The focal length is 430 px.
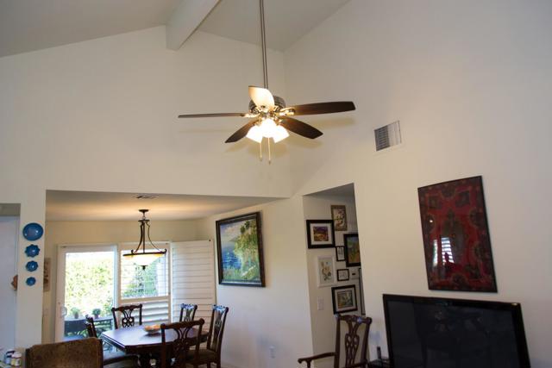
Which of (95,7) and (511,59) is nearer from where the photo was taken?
(511,59)

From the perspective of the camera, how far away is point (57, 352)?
12.2 ft

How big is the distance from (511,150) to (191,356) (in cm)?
417

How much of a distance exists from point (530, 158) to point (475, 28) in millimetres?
1089

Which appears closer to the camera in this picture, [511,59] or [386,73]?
[511,59]

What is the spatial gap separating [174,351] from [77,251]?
303 centimetres

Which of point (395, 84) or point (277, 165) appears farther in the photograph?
point (277, 165)

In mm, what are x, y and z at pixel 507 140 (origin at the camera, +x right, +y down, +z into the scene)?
(1636, -311, 3006)

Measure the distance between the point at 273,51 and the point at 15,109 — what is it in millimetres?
3112

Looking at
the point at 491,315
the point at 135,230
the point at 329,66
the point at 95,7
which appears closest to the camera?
the point at 491,315

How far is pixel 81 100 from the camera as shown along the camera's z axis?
4.20 meters

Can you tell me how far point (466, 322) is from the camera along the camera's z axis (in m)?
2.99

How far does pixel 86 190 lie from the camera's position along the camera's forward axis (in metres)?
4.09

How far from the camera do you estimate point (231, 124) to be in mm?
5035

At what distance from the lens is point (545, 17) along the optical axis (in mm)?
2797

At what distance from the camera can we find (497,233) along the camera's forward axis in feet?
9.99

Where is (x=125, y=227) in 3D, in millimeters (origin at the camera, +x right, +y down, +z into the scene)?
(-2496, 730, 7059)

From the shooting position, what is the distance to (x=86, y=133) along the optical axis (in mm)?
4168

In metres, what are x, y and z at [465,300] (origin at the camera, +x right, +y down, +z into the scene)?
(1.34, 0.82, 3.01)

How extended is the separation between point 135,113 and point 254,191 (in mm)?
1591

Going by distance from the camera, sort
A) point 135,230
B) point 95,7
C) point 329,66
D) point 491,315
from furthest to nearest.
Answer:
point 135,230 > point 329,66 > point 95,7 > point 491,315

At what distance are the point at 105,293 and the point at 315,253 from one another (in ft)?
12.1

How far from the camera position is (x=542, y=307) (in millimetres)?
2770
